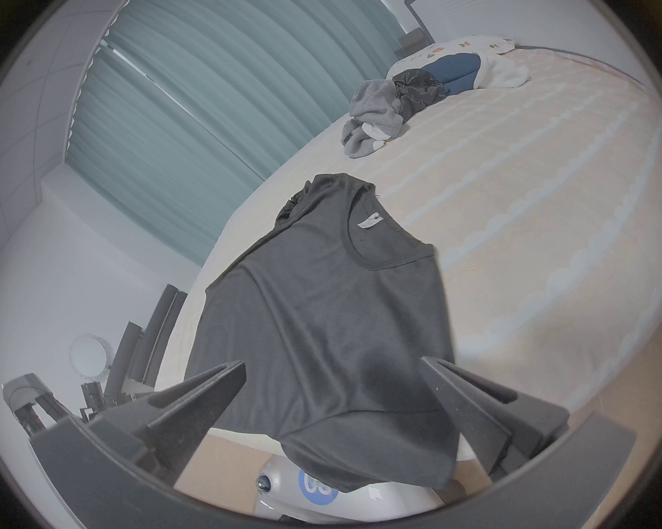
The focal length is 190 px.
Point column 302, row 436 sits 13 centimetres from the camera.
Checking point column 216, row 142 against point column 223, row 357, the one with less depth is point column 223, row 357.
The depth of point column 276, row 231 is 44 centimetres.
The distance between the camera and point column 268, row 309 comes out to 29 centimetres.
